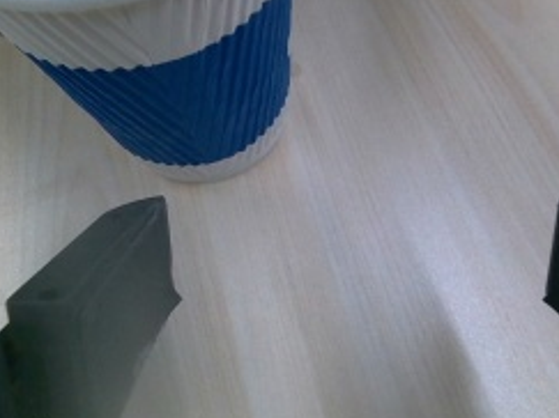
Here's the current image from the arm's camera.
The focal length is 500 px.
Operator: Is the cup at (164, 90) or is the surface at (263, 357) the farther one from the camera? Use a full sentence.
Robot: In this photo, of the cup at (164, 90) and the surface at (263, 357), the more distant one is the surface at (263, 357).
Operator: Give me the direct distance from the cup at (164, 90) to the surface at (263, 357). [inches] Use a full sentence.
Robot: A string stretched from the cup at (164, 90) to the surface at (263, 357) would measure 3 in.
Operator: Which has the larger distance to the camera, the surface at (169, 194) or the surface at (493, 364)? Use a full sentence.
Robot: As for the surface at (169, 194) and the surface at (493, 364), the farther away is the surface at (169, 194).
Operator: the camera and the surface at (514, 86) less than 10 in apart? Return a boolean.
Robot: true
